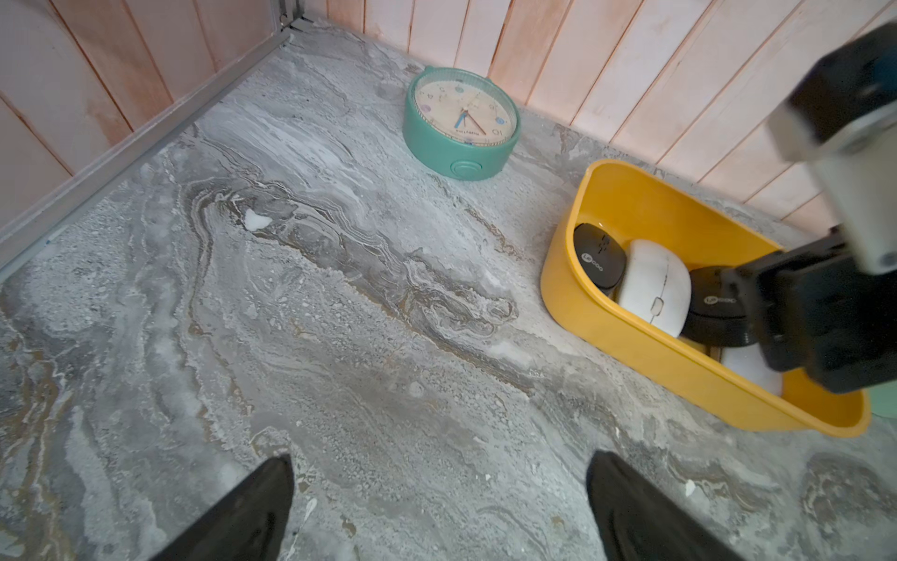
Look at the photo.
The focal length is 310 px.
Printing this photo line by line beginning at the top, would the white mouse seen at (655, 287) start printing earlier than the green clock? No.
To slide the green clock horizontally in the image until it touches the white mouse, which way does the green clock move, right or left? Right.
Which edge should a side-to-side scan start from, right or left, if the white mouse is meant to come after the green clock? Left.
If someone viewed this photo upside down, would the white mouse look lower than the green clock to them? No.
